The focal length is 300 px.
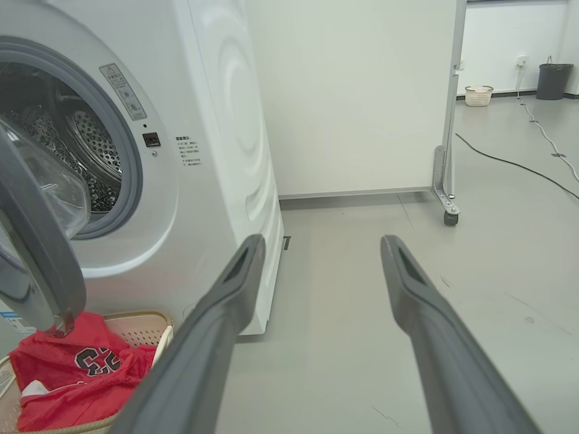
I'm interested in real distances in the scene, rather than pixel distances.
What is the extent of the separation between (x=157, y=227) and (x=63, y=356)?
32.3 cm

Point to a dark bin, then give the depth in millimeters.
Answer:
(553, 81), 2386 millimeters

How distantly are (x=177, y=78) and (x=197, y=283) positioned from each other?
0.361 m

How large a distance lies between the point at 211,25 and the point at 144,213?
13.21 inches

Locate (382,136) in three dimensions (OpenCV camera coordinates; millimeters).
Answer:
(324, -282, 1038)

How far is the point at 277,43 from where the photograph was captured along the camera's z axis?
0.931 m

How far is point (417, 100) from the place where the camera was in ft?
3.178

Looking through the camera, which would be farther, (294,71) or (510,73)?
(510,73)

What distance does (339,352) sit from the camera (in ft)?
2.058

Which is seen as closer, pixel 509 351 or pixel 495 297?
pixel 509 351

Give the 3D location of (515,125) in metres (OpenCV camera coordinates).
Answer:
(1.610, -0.662, 2.026)

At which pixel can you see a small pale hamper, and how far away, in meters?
(479, 94), 2.676 meters

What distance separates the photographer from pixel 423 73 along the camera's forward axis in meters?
0.929

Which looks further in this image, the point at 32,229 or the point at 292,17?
the point at 292,17

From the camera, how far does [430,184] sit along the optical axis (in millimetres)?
1118

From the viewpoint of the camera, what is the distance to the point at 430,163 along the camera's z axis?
1074mm

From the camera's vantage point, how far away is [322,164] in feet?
3.625

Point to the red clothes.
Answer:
(76,368)

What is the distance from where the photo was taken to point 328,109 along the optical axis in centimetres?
101.0

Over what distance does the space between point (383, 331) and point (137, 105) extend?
0.648m

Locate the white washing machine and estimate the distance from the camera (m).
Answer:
[221, 151], 0.497 m
